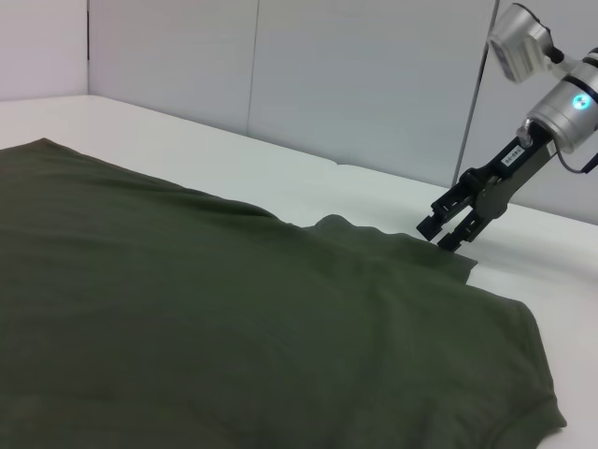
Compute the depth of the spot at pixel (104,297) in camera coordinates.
0.450 m.
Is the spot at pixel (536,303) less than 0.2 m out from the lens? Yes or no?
No.
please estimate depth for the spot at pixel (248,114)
1.010 m.
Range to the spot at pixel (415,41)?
0.842 m.
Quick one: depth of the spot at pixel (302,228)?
0.620 m.
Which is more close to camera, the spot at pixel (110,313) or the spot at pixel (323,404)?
The spot at pixel (323,404).
